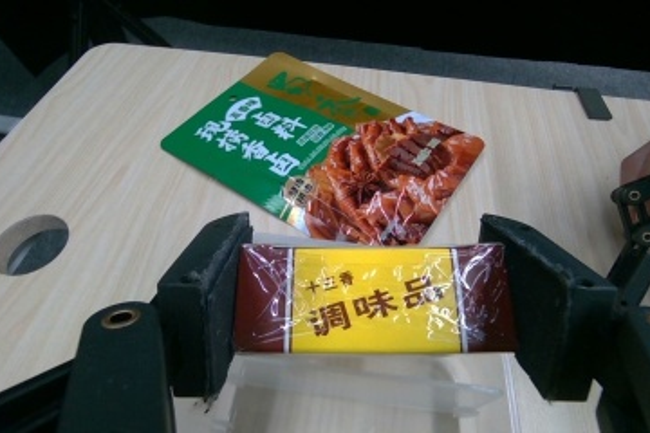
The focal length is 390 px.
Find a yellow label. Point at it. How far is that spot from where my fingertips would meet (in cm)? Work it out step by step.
Where the fingertips would meet: pixel (363, 242), depth ≈ 11.4 cm
Yellow label: pixel (374, 294), depth ≈ 8.6 cm
Ahead = object depth − fingertip depth = 8.6 − 11.4 = -2.8 cm
Right of the fingertips ≈ 0.0 cm
Down from the fingertips ≈ 1.0 cm
Distance = √(ahead² + right² + down²) = √((-2.8)² + 0.0² + 1.0²) = 3.0 cm
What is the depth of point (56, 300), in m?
0.244
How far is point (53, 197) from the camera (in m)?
0.292
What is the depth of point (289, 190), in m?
0.288
